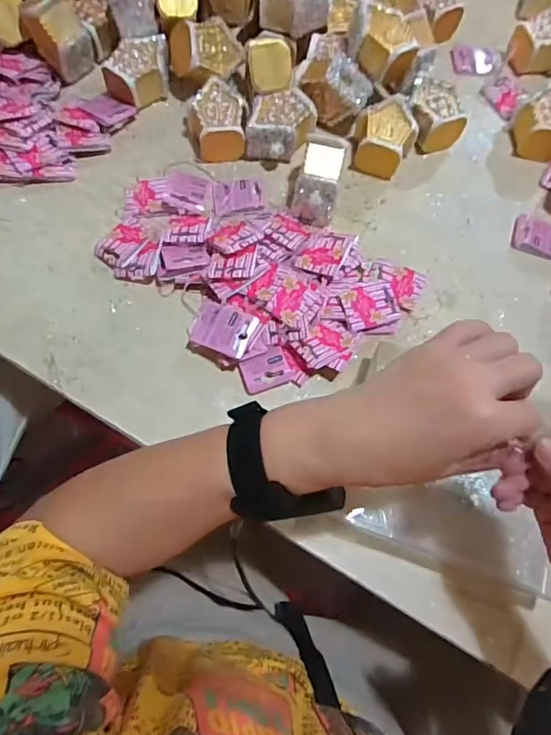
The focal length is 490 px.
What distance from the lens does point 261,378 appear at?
479 millimetres

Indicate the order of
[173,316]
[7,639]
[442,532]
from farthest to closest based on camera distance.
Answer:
[173,316], [442,532], [7,639]

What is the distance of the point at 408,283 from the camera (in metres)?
0.526

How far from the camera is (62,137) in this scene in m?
0.555

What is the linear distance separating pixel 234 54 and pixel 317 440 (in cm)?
52.1

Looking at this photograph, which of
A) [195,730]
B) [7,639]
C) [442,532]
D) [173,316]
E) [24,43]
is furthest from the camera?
[24,43]

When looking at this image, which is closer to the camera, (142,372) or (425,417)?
(425,417)

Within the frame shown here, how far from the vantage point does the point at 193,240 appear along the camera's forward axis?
51.3cm

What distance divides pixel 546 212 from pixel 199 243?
0.414 m

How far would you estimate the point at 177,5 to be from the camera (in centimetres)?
55.8

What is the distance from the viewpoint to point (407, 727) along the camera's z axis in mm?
490

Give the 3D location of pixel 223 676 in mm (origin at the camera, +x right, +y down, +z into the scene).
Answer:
(-36, 211, 330)

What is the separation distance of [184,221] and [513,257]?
14.60 inches

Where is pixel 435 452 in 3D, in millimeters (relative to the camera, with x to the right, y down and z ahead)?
(86, 46, 263)

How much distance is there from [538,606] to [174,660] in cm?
31.4

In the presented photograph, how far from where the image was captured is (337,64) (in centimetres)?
54.6

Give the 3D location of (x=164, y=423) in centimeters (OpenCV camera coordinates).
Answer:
(-10.6, 5.4, 46.3)

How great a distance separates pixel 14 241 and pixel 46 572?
1.278ft

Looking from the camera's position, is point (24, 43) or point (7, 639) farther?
point (24, 43)

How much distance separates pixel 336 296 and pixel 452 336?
0.737 feet

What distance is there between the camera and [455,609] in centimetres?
42.4

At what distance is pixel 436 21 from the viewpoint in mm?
639

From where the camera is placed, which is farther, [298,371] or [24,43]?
[24,43]
